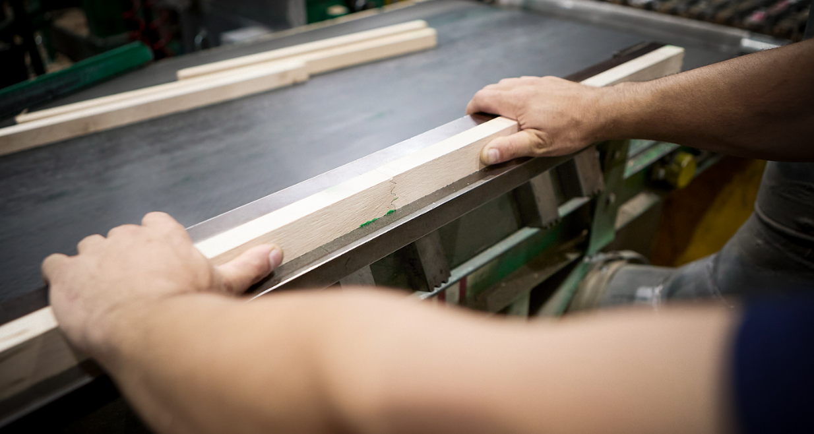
[INFO] depth to the green metal bracket at (608, 197): 0.898 m
